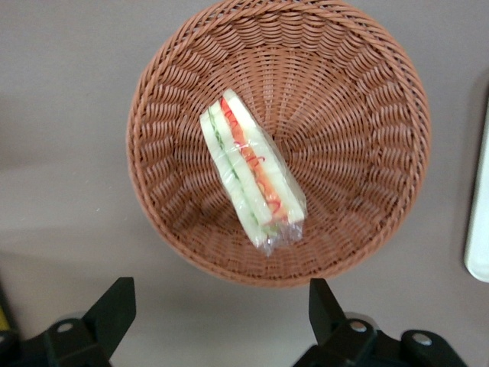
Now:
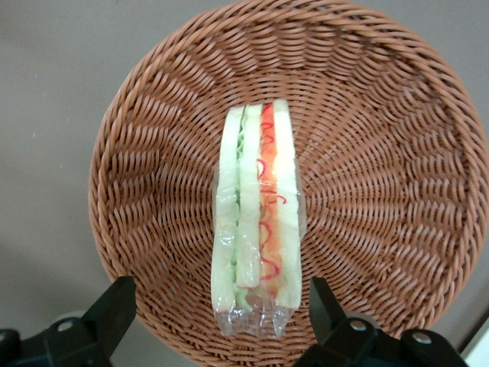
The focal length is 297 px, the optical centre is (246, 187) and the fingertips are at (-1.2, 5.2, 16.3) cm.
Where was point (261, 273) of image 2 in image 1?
[271, 211]
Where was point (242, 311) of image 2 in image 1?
[272, 238]
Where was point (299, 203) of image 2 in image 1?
[274, 155]
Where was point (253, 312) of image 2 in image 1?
[278, 235]
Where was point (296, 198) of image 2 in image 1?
[271, 152]
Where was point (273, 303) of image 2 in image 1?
[287, 223]
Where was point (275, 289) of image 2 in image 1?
[284, 215]
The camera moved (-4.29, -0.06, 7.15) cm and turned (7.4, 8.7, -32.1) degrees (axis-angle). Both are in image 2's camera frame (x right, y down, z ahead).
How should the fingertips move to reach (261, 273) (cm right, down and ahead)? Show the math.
Same point in image 1: (271, 211)
Lens distortion: small
With the camera's turn undone = (271, 211) rotated by (-7.4, -8.7, 32.1) degrees = (200, 246)
Shift in x = 200 - 261 = -61 px
Pixels from centre = 200 - 246 = -46 px
Depth = (focal length * move right - pixels from centre * move ahead) / shift = (297 * (-4.29) - (-46) * 7.15) / (-61) = (-1274.13 - (-328.9)) / (-61) = -945.23 / (-61) = 15.5 cm
Right of the camera = (x - centre x) * depth / focal length = (261 - 246) * 15.5 / 297 = 0.8 cm
Down from the camera = (y - centre y) * depth / focal length = (273 - 187) * 15.5 / 297 = 4.5 cm
From the fingertips = (right, down, depth) - fingertips = (0.8, 4.5, 15.5) - (-1.2, 5.2, 16.3) = (2.0, -0.7, -0.8) cm
Between the fingers? maybe
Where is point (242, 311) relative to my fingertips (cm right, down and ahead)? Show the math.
Same point in image 1: (272, 238)
Lens distortion: small
With the camera's turn undone = (272, 238) rotated by (-7.4, -8.7, 32.1) degrees = (186, 271)
Shift in x = 186 - 242 = -56 px
Pixels from centre = 186 - 246 = -60 px
Depth = (focal length * move right - pixels from centre * move ahead) / shift = (297 * (-4.29) - (-60) * 7.15) / (-56) = (-1274.13 - (-429)) / (-56) = -845.13 / (-56) = 15.1 cm
Right of the camera = (x - centre x) * depth / focal length = (242 - 246) * 15.1 / 297 = -0.2 cm
Down from the camera = (y - centre y) * depth / focal length = (311 - 187) * 15.1 / 297 = 6.3 cm
From the fingertips = (right, down, depth) - fingertips = (-0.2, 6.3, 15.1) - (-1.2, 5.2, 16.3) = (1.0, 1.1, -1.2) cm
Between the fingers? yes
